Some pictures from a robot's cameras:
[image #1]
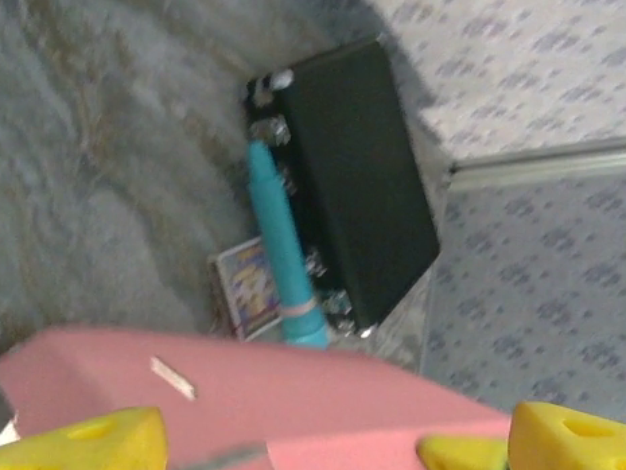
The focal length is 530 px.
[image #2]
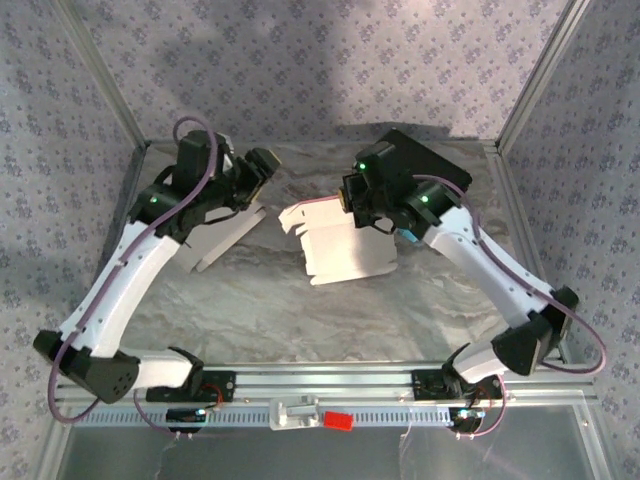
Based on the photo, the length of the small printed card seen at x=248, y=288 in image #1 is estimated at 9.1 cm.
